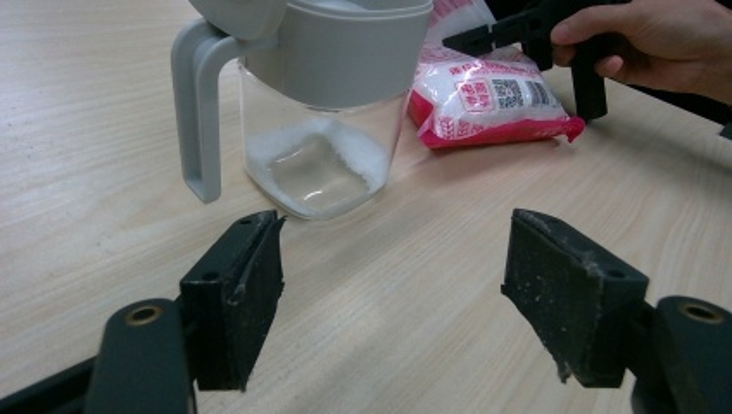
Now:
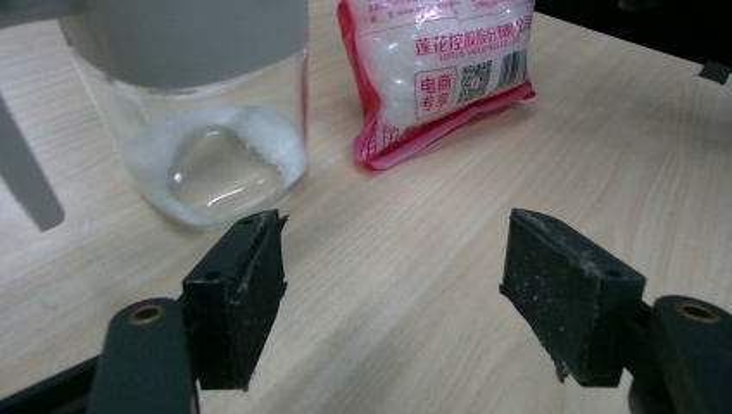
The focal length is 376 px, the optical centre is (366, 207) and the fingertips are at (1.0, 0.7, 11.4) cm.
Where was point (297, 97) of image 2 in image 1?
[395, 125]
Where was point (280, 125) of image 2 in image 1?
[370, 142]
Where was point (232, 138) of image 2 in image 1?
[327, 148]
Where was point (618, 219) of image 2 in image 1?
[644, 249]
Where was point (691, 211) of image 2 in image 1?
[707, 248]
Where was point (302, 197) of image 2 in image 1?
[383, 202]
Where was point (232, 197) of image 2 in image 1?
[323, 195]
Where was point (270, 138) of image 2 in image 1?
[358, 152]
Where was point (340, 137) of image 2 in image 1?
[413, 154]
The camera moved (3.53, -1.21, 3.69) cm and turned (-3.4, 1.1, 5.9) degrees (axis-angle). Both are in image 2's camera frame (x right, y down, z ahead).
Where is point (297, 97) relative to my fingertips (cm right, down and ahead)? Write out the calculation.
In image 1: (395, 125)
Lens distortion: small
Corrected for the turn = (395, 125) rotated by (3.4, -1.1, -5.9) degrees = (378, 99)
Disparity in x = 378 - 297 = 81 px
Pixels from centre = 378 - 366 = 12 px
Depth = (focal length · move right - pixels from centre · move ahead) / disparity = (376 · 3.53 - 12 · 3.69) / 81 = (1327.28 - 44.28) / 81 = 1283 / 81 = 15.8 cm
Right of the camera = (x - centre x) · depth / focal length = (297 - 366) · 15.8 / 376 = -2.9 cm
Down from the camera = (y - centre y) · depth / focal length = (97 - 207) · 15.8 / 376 = -4.6 cm
From the fingertips = (right, down, depth) - fingertips = (-2.9, -4.6, 15.8) - (1.0, 0.7, 11.4) = (-3.9, -5.3, 4.4) cm
Is that point where the fingertips would close? no
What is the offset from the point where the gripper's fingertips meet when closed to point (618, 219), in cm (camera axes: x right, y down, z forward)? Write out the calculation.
In image 1: (644, 249)
Lens distortion: small
Corrected for the turn = (644, 249) rotated by (3.4, -1.1, -5.9) degrees = (634, 198)
Disparity in y = 198 - 219 = -21 px
Pixels from centre = 198 - 207 = -9 px
Depth = (focal length · move down - pixels from centre · move ahead) / disparity = (376 · (-1.21) - (-9) · 3.69) / (-21) = (-454.96 - (-33.21)) / (-21) = -421.75 / (-21) = 20.1 cm
Right of the camera ≈ 13.7 cm
Down from the camera ≈ 0.7 cm
From the fingertips = (right, down, depth) - fingertips = (13.7, 0.7, 20.1) - (1.0, 0.7, 11.4) = (12.7, 0.0, 8.7) cm
Is that point where the fingertips would close? no
